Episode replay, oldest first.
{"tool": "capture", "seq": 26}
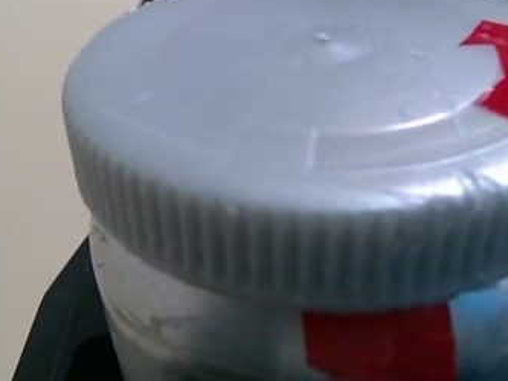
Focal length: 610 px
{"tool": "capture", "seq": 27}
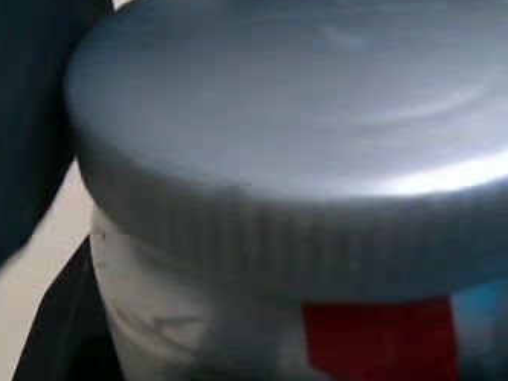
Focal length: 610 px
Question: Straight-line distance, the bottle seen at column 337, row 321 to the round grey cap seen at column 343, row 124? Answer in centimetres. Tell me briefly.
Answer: 1.9 cm or so.

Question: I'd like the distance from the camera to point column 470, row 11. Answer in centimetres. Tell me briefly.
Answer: Around 7.4 cm.

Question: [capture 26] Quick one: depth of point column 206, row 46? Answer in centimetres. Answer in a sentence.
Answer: Point column 206, row 46 sits about 7.3 cm away.

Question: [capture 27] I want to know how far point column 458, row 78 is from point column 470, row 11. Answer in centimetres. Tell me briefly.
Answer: Roughly 1.6 cm.

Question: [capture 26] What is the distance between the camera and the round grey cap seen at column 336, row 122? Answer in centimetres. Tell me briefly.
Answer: 5.9 cm.

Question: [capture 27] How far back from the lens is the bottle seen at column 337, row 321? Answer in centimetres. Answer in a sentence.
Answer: The camera is 5.9 cm from the bottle seen at column 337, row 321.

